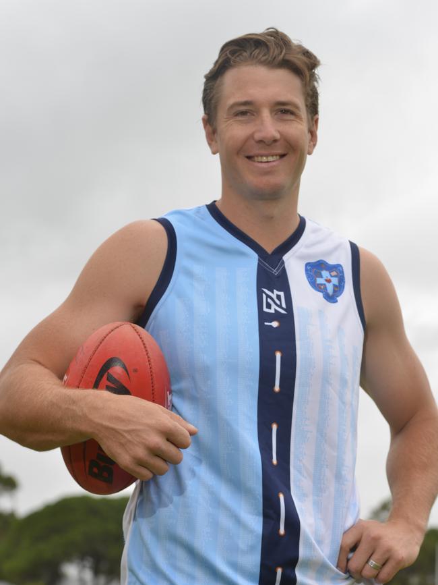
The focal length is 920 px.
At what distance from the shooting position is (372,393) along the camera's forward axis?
182 inches

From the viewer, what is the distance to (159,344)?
3930 millimetres

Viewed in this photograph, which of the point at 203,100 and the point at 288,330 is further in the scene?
the point at 203,100

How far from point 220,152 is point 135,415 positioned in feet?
5.35

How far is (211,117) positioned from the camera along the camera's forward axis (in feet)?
15.0

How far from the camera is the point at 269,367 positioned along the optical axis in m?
3.88

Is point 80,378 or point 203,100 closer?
point 80,378

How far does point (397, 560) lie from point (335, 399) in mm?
734

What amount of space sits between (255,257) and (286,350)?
510 millimetres

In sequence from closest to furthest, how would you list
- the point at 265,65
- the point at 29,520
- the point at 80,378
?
the point at 80,378
the point at 265,65
the point at 29,520

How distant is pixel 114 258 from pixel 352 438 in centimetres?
135

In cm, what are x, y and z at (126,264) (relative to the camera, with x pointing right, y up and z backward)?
(-40, 12, -396)

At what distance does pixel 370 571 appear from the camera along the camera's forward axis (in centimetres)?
394

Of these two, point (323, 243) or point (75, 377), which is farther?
point (323, 243)

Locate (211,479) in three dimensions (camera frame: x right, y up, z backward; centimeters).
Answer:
(-3, -76, -371)

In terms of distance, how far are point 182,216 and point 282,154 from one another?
55 centimetres

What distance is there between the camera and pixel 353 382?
165 inches

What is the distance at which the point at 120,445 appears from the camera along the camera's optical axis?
10.7ft

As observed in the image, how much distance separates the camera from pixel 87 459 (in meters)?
3.74

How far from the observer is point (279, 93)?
430 centimetres

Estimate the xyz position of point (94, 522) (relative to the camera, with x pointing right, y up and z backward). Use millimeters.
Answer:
(-5826, -10768, -42969)

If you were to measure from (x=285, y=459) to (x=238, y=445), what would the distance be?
0.25m

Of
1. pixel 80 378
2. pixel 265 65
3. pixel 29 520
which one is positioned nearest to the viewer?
pixel 80 378
